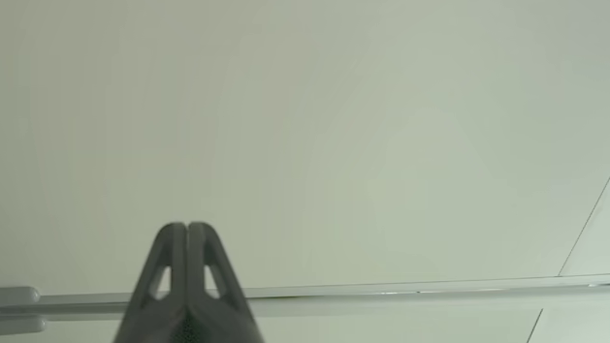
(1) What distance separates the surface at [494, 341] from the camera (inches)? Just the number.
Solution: 41.0
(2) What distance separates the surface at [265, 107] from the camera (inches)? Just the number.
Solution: 28.3
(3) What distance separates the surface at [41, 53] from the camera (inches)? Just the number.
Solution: 23.8
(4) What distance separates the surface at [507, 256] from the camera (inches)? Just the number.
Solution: 37.8
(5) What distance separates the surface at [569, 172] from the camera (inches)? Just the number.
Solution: 34.9
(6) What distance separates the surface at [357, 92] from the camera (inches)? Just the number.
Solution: 29.1
